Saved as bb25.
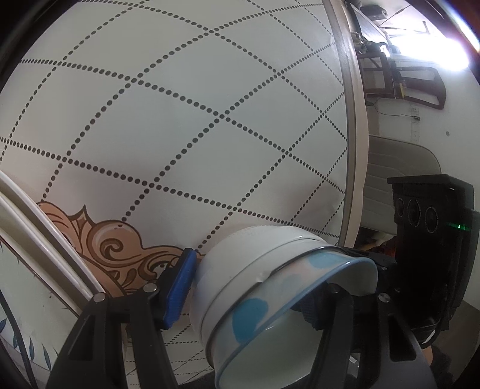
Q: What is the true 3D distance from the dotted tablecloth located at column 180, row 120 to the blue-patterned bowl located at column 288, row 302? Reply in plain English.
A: Straight-line distance, the dotted tablecloth located at column 180, row 120 to the blue-patterned bowl located at column 288, row 302: 11.2 cm.
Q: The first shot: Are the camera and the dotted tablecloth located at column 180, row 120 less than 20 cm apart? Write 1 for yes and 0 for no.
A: 1
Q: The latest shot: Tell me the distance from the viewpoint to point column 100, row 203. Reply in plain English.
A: The camera is separated from point column 100, row 203 by 9.0 cm.
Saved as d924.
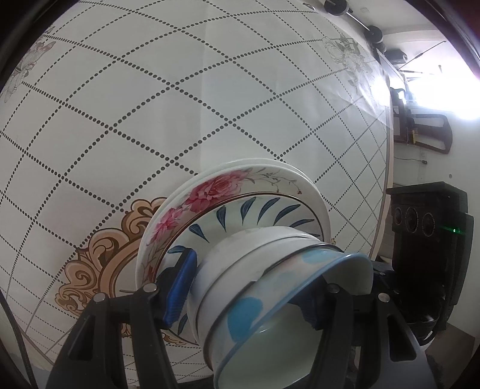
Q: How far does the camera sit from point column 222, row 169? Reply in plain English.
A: Point column 222, row 169 has a depth from the camera of 12.0 cm.
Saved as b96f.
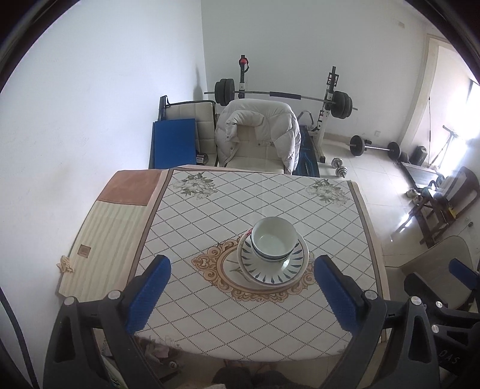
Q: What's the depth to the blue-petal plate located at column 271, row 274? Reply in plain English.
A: The range from the camera to the blue-petal plate located at column 271, row 274 is 46.1 cm.
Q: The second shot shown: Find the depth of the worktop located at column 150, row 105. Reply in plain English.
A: The camera's distance to the worktop located at column 150, row 105 comes out to 11.9 cm.
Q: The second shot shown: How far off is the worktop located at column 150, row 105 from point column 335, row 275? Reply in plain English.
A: As the crow flies, point column 335, row 275 to the worktop located at column 150, row 105 is 19.3 cm.
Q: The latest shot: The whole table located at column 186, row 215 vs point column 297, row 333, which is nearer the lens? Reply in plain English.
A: Of the whole table located at column 186, row 215 and point column 297, row 333, the camera is closer to point column 297, row 333.
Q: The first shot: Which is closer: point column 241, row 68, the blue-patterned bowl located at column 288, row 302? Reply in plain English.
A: Comparing point column 241, row 68 and the blue-patterned bowl located at column 288, row 302, the smaller distance from the camera belongs to the blue-patterned bowl located at column 288, row 302.
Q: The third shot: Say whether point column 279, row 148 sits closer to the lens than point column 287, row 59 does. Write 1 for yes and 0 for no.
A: 1
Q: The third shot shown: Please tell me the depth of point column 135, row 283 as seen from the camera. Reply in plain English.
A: Point column 135, row 283 has a depth from the camera of 8.1 cm.
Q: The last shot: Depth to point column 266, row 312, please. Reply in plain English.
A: The camera is separated from point column 266, row 312 by 41.4 cm.
